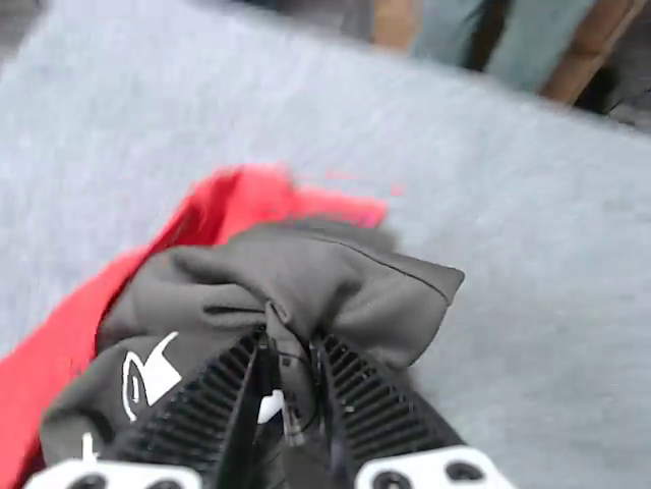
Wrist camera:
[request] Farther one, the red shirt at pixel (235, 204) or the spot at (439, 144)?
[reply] spot at (439, 144)
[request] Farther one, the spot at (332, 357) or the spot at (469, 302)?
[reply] spot at (469, 302)
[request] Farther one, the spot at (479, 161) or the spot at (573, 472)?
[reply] spot at (479, 161)
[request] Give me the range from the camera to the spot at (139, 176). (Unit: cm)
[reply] 35.4
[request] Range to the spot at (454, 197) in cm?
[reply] 33.7
